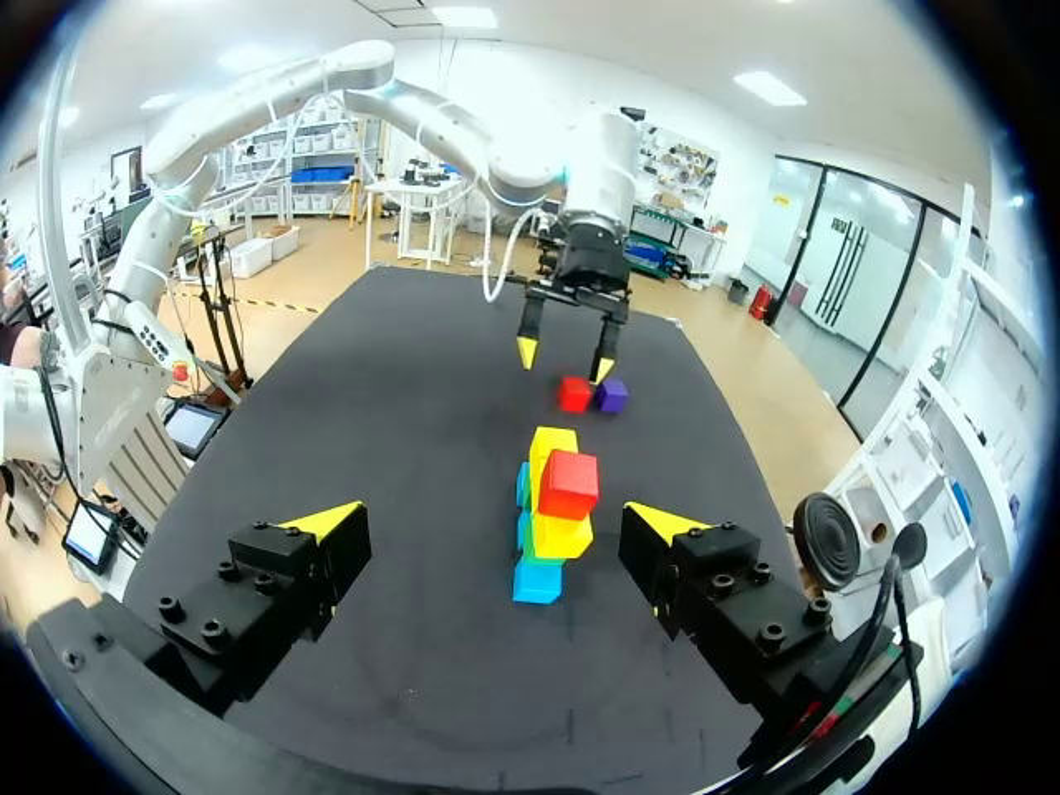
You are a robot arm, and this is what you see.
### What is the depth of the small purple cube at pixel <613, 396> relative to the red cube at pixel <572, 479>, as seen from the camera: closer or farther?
farther

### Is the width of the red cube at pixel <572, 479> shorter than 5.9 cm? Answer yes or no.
yes

